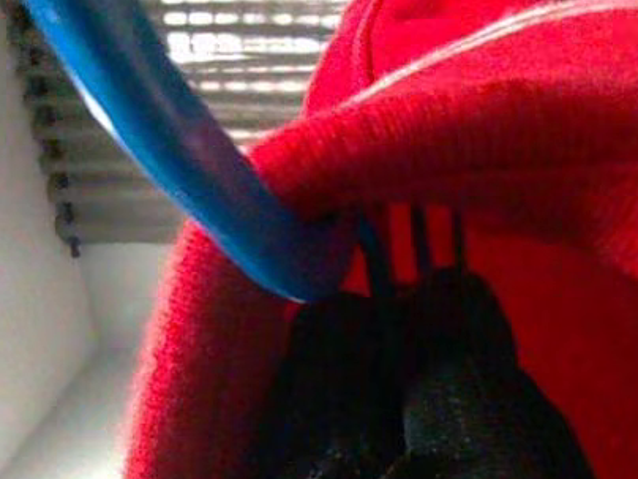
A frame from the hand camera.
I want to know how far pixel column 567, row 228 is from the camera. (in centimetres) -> 6.7
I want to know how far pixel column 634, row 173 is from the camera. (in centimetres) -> 6.2
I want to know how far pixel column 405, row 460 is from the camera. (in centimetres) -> 6.2
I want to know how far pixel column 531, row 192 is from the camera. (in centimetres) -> 6.4
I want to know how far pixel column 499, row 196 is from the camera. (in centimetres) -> 6.6
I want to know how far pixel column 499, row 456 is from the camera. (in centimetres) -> 5.9
